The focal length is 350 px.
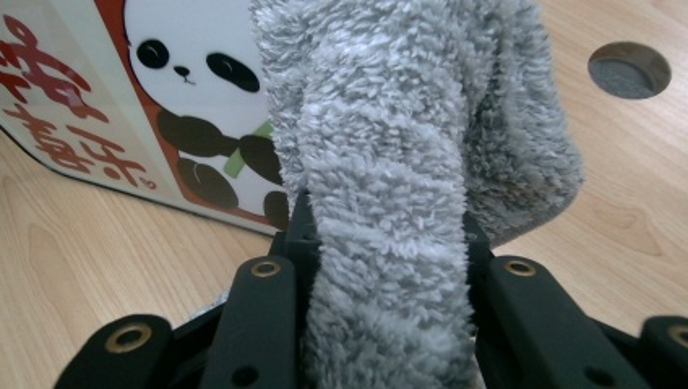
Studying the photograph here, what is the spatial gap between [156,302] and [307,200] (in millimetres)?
192

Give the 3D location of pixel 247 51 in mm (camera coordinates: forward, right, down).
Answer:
(128, -35, -52)

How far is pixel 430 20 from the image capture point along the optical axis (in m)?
0.067

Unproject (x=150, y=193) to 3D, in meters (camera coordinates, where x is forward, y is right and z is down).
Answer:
(0.247, -0.136, 0.000)

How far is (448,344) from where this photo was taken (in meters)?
0.067

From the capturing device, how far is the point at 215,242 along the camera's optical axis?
24.0cm

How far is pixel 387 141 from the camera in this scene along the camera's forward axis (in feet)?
0.226

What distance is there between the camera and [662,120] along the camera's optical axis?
225 mm

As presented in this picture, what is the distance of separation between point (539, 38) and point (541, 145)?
24 mm

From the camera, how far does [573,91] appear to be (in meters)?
0.242

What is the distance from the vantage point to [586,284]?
19.7 centimetres

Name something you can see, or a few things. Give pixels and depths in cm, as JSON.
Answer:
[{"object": "panda board", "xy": [104, 106], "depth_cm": 18.3}, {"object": "grey cloth", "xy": [390, 162], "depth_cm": 6.9}]

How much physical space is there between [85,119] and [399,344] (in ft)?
0.717

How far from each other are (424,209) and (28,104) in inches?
9.94

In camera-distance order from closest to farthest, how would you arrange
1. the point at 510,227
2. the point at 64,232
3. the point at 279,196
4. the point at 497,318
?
the point at 497,318, the point at 510,227, the point at 279,196, the point at 64,232

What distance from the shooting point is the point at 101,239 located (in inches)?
10.01

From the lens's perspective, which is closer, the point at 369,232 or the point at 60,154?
the point at 369,232

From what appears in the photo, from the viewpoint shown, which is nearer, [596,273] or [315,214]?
[315,214]
